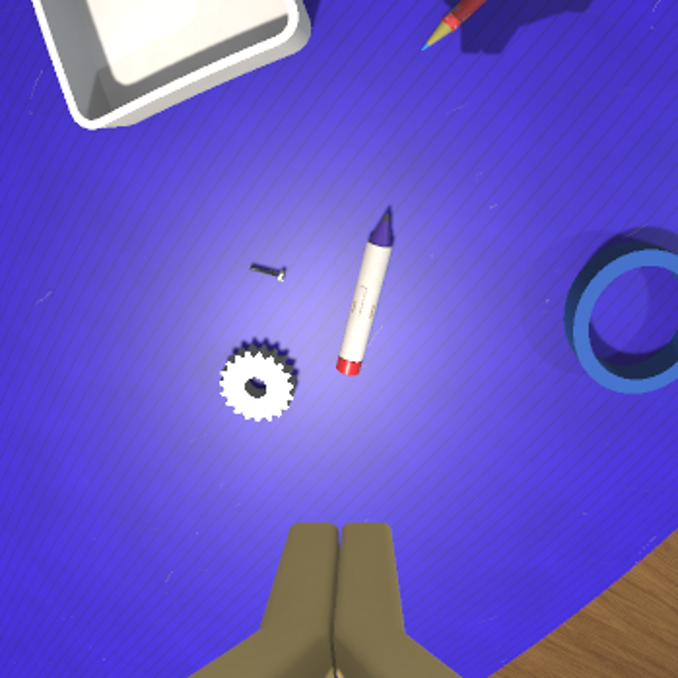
How far is it from the fingertips to the tray seen at column 168, row 0? Answer in a sentence.
Answer: The tray seen at column 168, row 0 sits 0.342 metres from the gripper's fingertips.
In this wrist-cam shot, is the gear seen at column 263, row 370 on the left or the right side of the fingers? Answer in a sentence.
Answer: To center on the gear seen at column 263, row 370, the arm must translate left.
Straight-line distance, gripper fingertips to the roll of tape seen at column 673, row 350? Answer in a sentence.
Answer: The roll of tape seen at column 673, row 350 is located 0.332 metres from the end effector's fingertips.
Along the approach axis, how far is the marker seen at column 366, row 300 ahead of the jaws? Answer in a sentence.
Answer: In the gripper's forward direction, the gap from the tips to the marker seen at column 366, row 300 measures 0.257 metres.
How far do the fingertips need to slide left or right to match up with the surface at column 616, row 224? Answer in a sentence.
Answer: With respect to the gripper tips, the lateral displacement of the surface at column 616, row 224 is 0.157 metres right.
what correction lines the end effector up with the surface at column 12, row 253? horizontal and vertical
Answer in a sentence.
Answer: Lining up the fingers on the surface at column 12, row 253 means moving them 0.255 metres left and 0.002 metres up.
What's the vertical misalignment between the gripper heading and the surface at column 616, row 224, seen in the wrist cam? Answer in a sentence.
Answer: To bring the jaws onto the surface at column 616, row 224 vertically in the wrist view, the gripper should travel 0.022 metres up.
